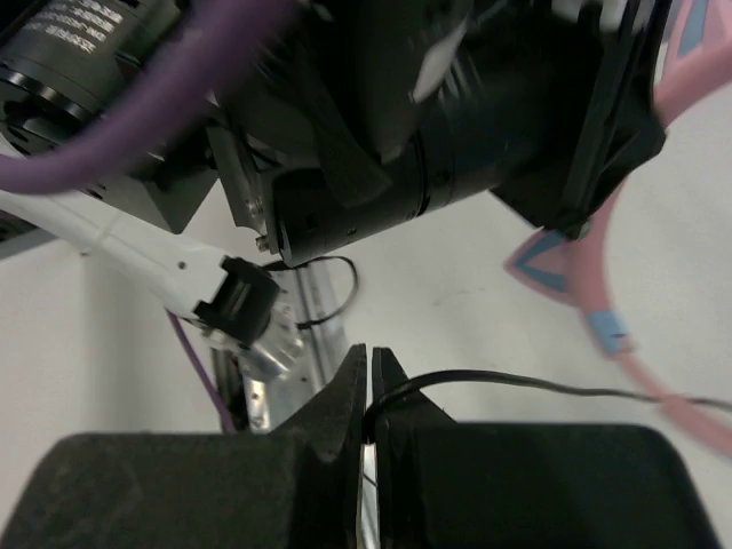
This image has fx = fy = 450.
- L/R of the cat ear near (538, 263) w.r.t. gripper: right
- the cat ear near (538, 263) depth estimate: 245 mm
